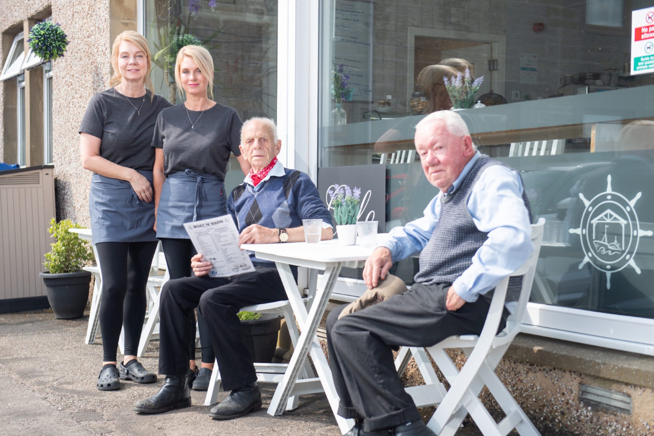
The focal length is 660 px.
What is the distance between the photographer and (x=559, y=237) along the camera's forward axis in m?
2.85

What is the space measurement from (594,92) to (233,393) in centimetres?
204

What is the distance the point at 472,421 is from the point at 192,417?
50.9 inches

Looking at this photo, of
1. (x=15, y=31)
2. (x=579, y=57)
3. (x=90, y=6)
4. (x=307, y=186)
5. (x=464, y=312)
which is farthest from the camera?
(x=15, y=31)

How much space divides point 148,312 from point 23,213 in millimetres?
2049

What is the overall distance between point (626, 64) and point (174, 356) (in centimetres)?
233

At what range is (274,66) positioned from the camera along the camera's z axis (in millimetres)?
4443

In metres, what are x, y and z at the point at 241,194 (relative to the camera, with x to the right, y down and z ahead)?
(-0.44, -0.12, 3.38)

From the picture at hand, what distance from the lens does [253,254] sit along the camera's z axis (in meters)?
3.31

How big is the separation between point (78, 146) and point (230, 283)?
4.28 m

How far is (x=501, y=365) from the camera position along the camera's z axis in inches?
116

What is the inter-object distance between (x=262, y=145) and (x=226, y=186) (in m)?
1.68

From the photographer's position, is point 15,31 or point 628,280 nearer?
point 628,280

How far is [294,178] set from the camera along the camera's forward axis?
3281mm

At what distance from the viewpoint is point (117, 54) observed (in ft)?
12.2

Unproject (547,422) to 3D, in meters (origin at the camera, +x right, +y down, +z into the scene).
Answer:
(0.91, 0.84, 2.73)

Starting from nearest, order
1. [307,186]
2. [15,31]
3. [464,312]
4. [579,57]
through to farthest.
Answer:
[464,312] → [579,57] → [307,186] → [15,31]

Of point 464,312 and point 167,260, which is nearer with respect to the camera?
point 464,312

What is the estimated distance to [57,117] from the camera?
732 centimetres

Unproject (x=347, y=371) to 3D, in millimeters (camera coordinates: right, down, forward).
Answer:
(72, 532, 2306)

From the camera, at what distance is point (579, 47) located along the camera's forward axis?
2.78 meters

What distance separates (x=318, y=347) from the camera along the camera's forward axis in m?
2.94
